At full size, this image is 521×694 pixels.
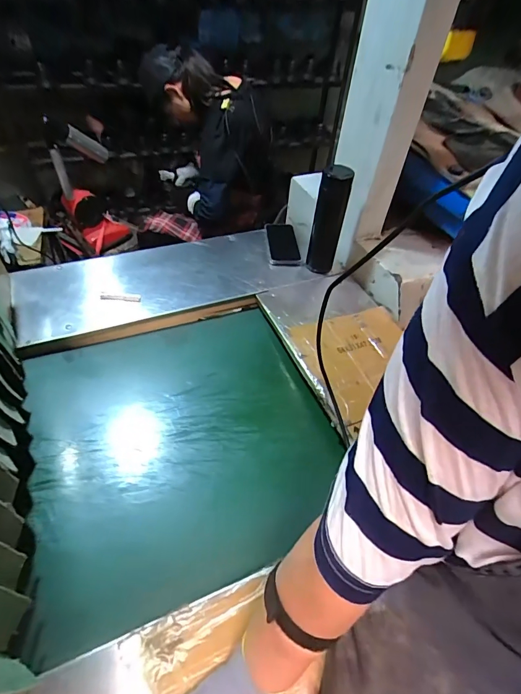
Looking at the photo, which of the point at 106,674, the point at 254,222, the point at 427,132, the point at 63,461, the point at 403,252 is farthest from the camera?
the point at 254,222

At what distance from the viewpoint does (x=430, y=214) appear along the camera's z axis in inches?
32.00

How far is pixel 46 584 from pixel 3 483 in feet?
0.512

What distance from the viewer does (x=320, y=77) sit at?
2.308 metres

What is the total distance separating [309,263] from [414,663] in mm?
760

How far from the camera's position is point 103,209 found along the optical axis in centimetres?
181.2

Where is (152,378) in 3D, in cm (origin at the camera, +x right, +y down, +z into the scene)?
(-20.6, 6.0, 75.0)

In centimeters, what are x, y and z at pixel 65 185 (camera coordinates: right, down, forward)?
(-80.0, -66.0, 160.7)

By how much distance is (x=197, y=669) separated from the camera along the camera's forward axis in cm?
44.1

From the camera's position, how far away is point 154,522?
0.577 m

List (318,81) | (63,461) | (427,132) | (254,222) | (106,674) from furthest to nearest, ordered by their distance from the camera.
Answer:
(318,81) > (254,222) > (427,132) > (63,461) > (106,674)

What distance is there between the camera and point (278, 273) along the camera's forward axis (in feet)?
3.079

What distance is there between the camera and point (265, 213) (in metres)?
1.582

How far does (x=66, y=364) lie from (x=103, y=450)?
0.216 metres

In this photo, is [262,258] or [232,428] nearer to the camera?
[232,428]

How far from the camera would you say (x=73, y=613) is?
0.502m

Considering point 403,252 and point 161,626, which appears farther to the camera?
point 403,252

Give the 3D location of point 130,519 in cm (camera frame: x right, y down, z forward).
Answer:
(-19.1, 25.4, 57.5)

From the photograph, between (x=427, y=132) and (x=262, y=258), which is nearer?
(x=427, y=132)

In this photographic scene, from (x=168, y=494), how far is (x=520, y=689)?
0.458 metres

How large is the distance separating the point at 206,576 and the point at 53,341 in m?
0.511

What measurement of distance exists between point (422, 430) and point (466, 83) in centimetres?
119.1

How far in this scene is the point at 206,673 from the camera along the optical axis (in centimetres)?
44.0
